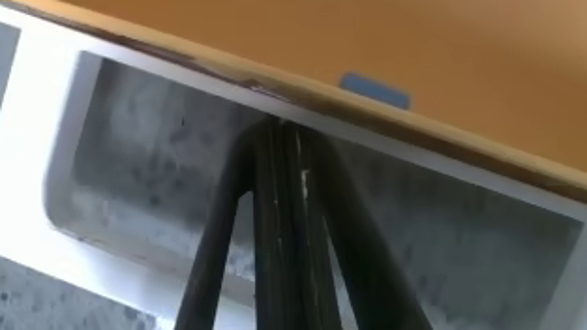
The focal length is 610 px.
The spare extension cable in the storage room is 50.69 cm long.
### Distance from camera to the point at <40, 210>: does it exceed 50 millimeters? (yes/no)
Yes

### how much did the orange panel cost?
can't tell from the photo

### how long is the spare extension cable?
The spare extension cable is 50.69 cm long.

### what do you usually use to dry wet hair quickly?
a hair dryer

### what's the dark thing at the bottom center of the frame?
It looks like the black fingers of the gripper.

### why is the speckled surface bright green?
It isn't green, the speckled surface is grey.

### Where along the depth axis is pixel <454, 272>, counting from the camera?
172 millimeters

